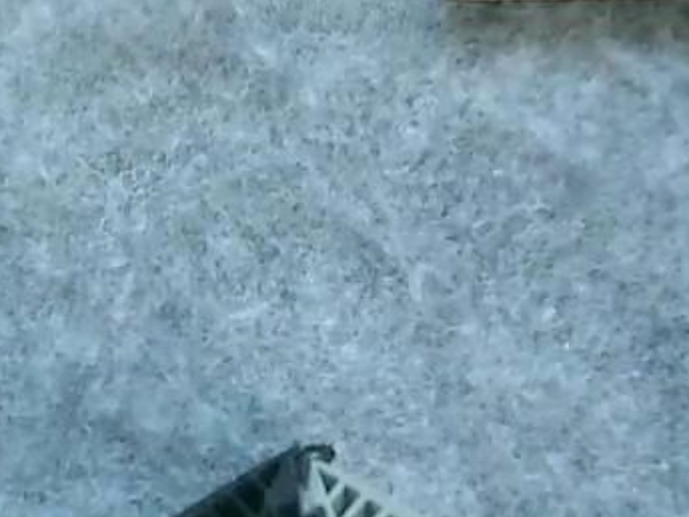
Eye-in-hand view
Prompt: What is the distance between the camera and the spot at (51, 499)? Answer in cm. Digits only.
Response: 13.0

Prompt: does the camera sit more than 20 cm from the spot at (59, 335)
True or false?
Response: False

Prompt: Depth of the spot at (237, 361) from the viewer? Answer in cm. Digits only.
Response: 13.3

